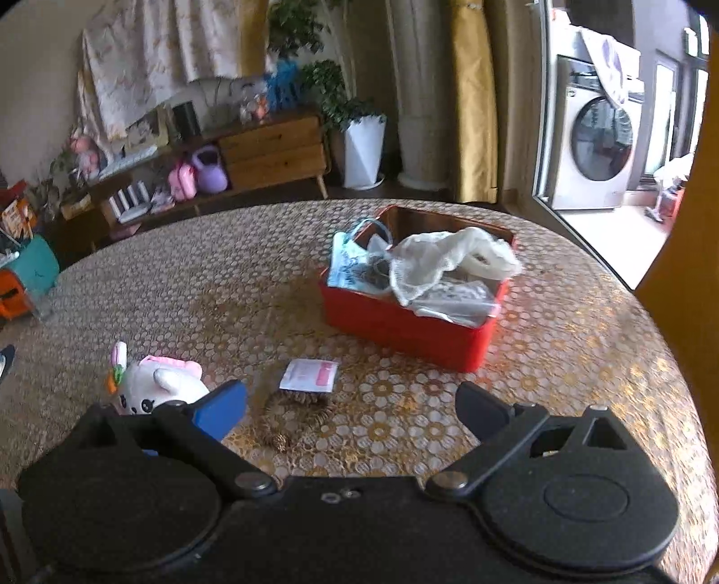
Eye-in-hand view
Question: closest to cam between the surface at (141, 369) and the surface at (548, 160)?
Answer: the surface at (141, 369)

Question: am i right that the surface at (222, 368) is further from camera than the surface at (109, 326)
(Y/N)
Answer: N

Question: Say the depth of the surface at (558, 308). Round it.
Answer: 14 inches

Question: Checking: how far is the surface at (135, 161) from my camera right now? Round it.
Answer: 56 inches

